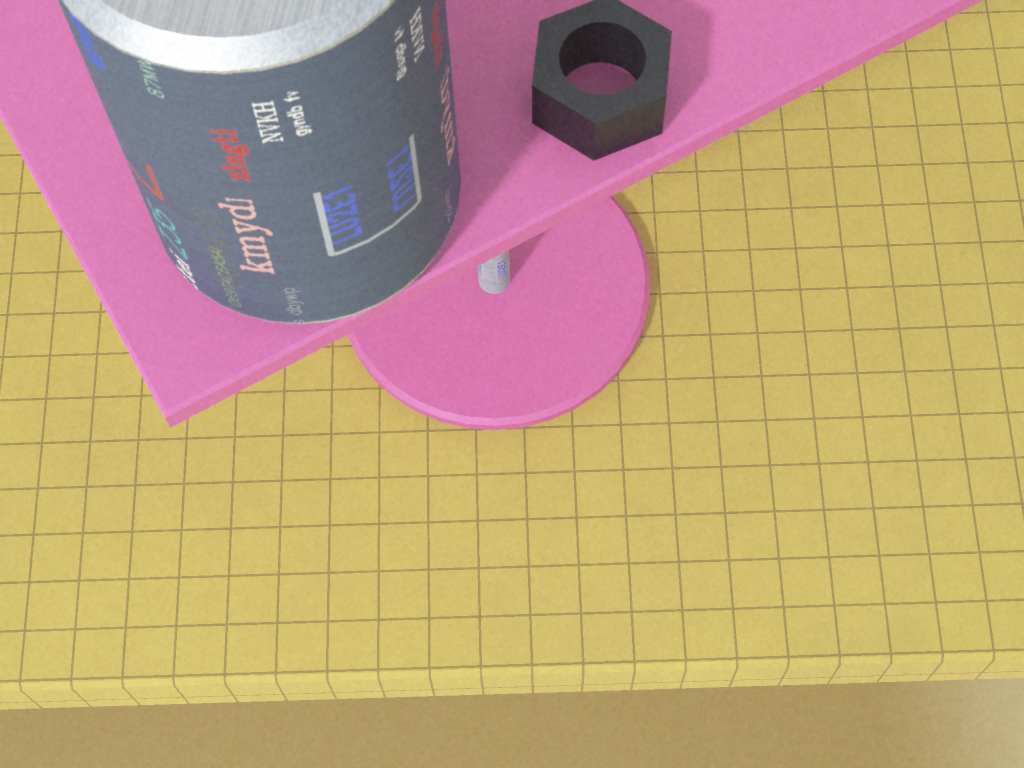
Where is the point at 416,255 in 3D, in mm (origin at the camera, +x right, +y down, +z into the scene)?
(-22, -29, 386)

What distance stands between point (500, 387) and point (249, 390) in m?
0.09

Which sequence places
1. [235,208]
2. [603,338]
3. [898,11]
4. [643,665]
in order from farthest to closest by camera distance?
1. [603,338]
2. [643,665]
3. [898,11]
4. [235,208]

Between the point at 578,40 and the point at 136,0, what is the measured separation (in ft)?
0.46

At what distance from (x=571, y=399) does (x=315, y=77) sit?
30.4 cm

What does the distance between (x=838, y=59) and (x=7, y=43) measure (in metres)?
0.21

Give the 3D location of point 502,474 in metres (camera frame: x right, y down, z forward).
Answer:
(-0.003, 0.032, 0.595)

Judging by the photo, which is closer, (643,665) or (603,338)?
(643,665)

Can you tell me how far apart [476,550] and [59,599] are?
0.14m

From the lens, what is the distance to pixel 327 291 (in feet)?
1.24

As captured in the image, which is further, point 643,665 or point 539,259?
point 539,259

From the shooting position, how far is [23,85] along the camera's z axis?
42.4cm

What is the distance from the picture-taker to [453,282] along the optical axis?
61.8 centimetres

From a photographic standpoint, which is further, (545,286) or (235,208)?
(545,286)

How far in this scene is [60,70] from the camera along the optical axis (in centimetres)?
42.5

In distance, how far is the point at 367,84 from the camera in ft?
1.04

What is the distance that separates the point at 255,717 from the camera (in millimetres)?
1189

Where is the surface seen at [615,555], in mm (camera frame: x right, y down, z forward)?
(36, 59, 583)

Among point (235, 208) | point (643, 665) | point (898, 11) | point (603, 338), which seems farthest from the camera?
point (603, 338)

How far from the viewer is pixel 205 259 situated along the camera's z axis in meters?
0.37

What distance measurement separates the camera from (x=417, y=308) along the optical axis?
61.3 cm

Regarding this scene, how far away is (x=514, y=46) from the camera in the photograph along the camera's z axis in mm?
426
